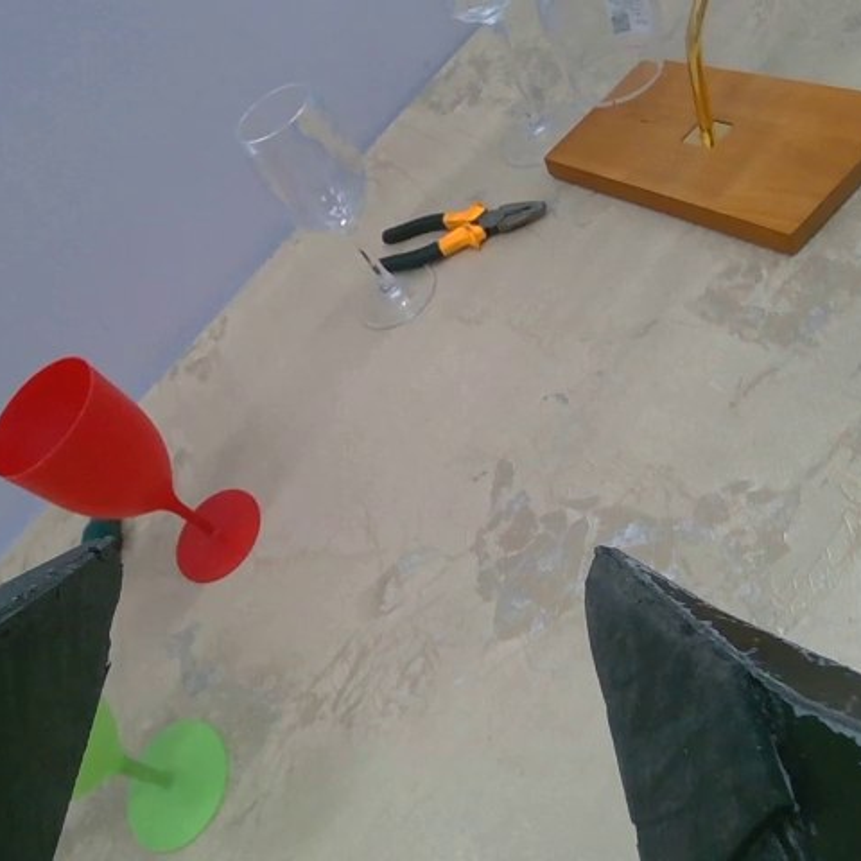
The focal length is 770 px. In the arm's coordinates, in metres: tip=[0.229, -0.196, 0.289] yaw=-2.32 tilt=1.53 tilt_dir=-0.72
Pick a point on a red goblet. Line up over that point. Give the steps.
Red goblet: at (78, 447)
Spot straight below the gripper: (656, 838)
Offset right in the picture ≈ -0.242 m
Offset up in the picture ≈ 0.189 m
Picture right, in the arm's axes = (cos(yaw), sin(yaw)) = (cos(-2.32), sin(-2.32)) = (-0.681, -0.732)
Picture up, in the arm's axes = (-sin(yaw), cos(yaw)) = (0.732, -0.681)
Move = offset right × picture right + offset up × picture up = -0.242 × (-0.681, -0.732) + 0.189 × (0.732, -0.681) = (0.303, 0.048) m
Goal = tip + move = (0.229, -0.196) + (0.303, 0.048) = (0.532, -0.148) m
Length of the move = √(0.303² + 0.048²) = 0.307 m
Lined up to begin with (within 0.02 m)? 0.307 ≥ 0.02, so no
